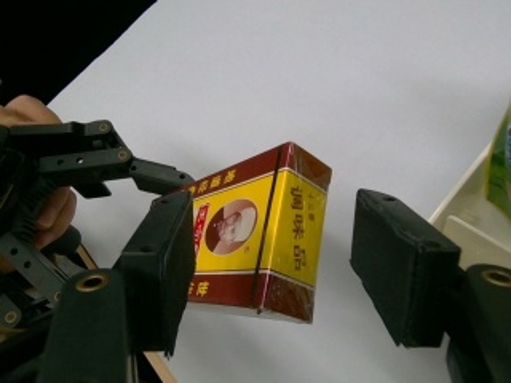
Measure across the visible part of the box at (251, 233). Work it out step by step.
Actual span ≈ 6.0 cm
Edges: (241, 312), (262, 154)
Apparent span = √((262 - 241)² + (312 - 154)²) = 159 px
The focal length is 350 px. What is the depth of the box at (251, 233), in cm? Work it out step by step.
Depth = focal length × actual span / apparent span = 350 × 6.0 / 159 = 13.2 cm
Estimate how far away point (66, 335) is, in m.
0.057
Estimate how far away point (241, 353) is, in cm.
25.0
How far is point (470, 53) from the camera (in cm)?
29.5
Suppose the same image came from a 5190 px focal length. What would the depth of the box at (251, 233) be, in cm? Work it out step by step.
Depth = focal length × actual span / apparent span = 5190 × 6.0 / 159 = 195.8 cm
